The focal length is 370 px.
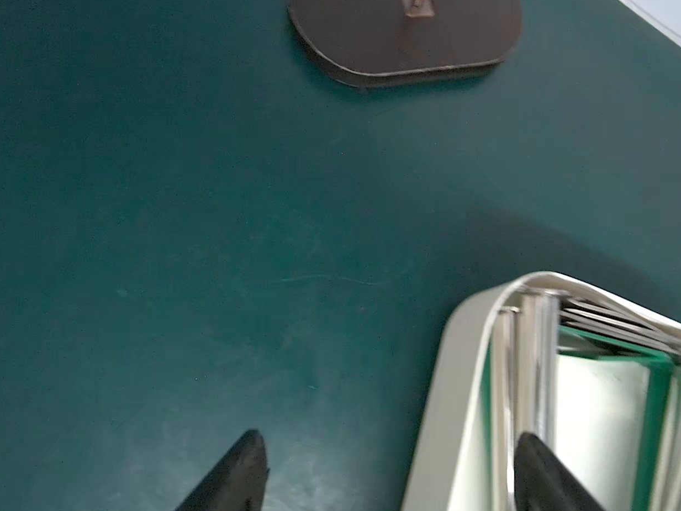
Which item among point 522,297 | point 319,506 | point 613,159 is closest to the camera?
point 522,297

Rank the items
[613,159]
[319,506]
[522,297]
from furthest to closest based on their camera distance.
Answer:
[613,159] → [319,506] → [522,297]

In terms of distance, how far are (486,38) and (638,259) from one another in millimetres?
242

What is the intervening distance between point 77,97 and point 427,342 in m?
0.293

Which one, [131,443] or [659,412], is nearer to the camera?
[131,443]

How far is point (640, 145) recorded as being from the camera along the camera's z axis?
13.55 inches

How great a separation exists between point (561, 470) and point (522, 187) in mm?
289

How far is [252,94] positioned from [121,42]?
93 millimetres

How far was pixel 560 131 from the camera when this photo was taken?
33.1 centimetres

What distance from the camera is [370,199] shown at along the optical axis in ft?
0.961

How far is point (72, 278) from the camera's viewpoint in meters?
0.257

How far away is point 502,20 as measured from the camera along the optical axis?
0.321 metres

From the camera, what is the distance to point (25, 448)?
23.9cm

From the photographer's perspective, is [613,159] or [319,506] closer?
[319,506]

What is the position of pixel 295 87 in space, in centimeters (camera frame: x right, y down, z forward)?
(-3.3, -12.4, 29.9)

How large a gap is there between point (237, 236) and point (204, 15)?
0.165 metres

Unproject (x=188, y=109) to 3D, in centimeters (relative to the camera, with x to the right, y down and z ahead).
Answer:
(-10.7, -9.9, 28.5)

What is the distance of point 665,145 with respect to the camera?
34.9 cm

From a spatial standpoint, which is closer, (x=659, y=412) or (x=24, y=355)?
(x=24, y=355)

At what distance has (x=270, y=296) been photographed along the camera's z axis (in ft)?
0.888

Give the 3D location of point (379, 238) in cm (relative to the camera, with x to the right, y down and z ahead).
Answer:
(3.2, -1.2, 28.9)

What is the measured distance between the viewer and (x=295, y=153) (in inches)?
11.42

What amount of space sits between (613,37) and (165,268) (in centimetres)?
47.9
